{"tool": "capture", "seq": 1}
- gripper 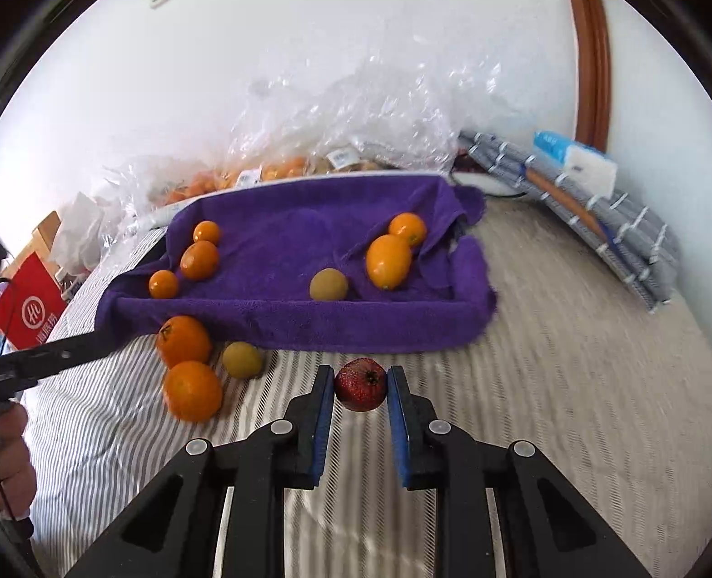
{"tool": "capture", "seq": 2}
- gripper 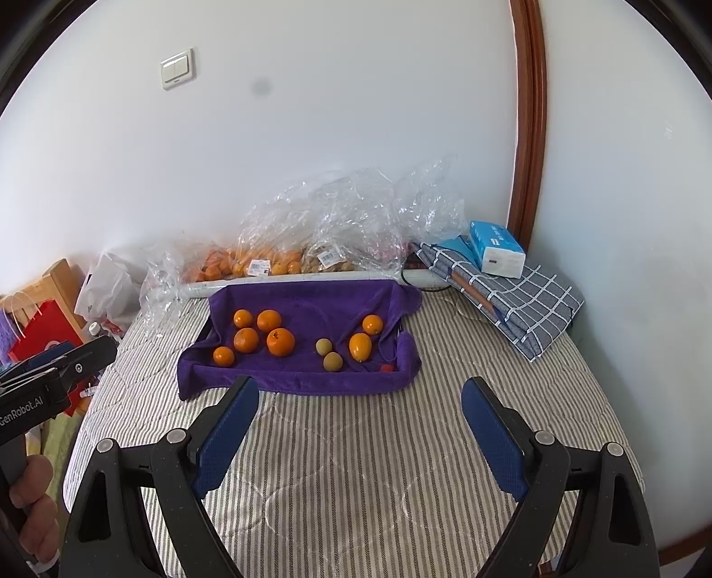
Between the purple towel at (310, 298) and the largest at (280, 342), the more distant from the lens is the purple towel.
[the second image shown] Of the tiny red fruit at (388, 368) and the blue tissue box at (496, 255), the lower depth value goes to the tiny red fruit.
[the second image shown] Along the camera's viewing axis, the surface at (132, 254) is 64.0 centimetres out.
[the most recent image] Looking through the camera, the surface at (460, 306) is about 48.1 centimetres away.
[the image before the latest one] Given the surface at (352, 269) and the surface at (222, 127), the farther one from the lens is the surface at (222, 127).
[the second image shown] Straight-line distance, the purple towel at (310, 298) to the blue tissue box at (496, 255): 35.5 centimetres.
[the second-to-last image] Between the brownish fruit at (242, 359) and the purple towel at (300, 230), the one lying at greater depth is the purple towel.
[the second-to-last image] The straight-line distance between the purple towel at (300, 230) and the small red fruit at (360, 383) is 21.5 centimetres.
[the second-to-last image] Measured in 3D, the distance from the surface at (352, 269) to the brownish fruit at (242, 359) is 10.9 centimetres.
